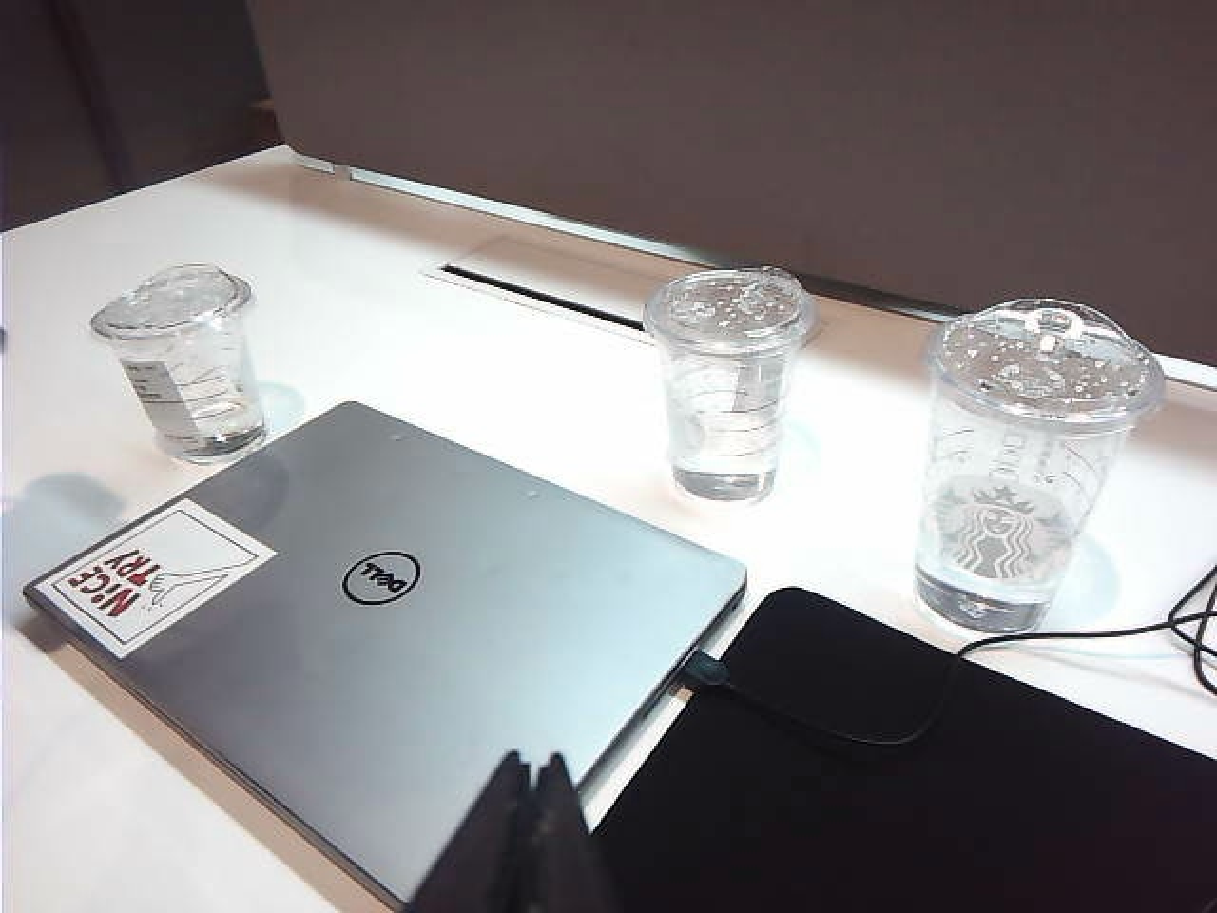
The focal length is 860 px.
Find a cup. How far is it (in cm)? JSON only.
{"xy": [1041, 385], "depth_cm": 36.5}
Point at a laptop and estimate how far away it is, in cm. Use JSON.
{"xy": [373, 609], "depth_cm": 44.5}
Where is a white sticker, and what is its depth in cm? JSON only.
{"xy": [141, 581], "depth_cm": 47.0}
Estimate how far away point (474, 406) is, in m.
0.644
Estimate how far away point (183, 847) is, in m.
0.363
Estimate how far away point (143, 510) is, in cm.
55.4
